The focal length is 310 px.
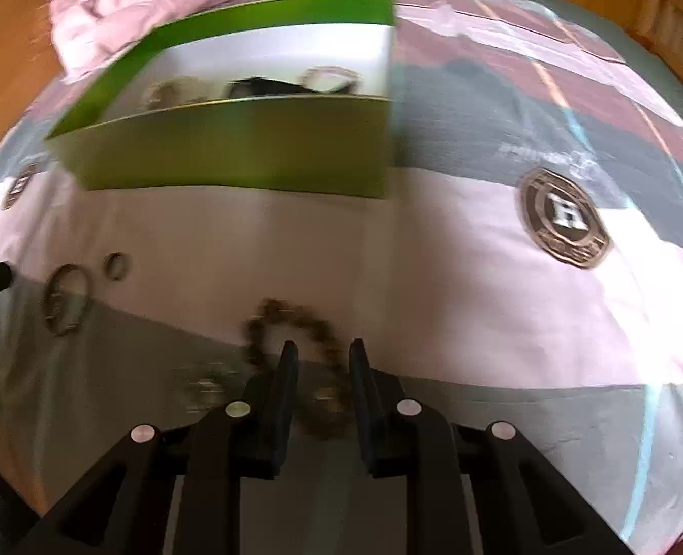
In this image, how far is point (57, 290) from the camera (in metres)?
0.171

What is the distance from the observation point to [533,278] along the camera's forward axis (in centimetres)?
15.8

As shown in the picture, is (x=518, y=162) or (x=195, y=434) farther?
(x=518, y=162)

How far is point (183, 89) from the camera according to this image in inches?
8.91

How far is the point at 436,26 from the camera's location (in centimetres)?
30.5

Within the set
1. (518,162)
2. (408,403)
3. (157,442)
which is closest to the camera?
(157,442)

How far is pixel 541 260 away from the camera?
0.162 m

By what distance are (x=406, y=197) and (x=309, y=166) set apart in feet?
0.202

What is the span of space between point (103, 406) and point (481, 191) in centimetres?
27.5

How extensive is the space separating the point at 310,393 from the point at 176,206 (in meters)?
0.153

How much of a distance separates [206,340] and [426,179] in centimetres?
16.4

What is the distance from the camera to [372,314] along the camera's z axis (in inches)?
6.13

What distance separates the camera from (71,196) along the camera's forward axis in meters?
0.211

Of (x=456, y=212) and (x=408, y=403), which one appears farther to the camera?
(x=456, y=212)

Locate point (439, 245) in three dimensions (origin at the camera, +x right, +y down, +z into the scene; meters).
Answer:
(0.055, -0.018, 0.170)

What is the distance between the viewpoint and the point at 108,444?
0.126m

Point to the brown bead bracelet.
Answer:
(291, 330)

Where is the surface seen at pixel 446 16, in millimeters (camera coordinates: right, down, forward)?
(166, -391, 328)
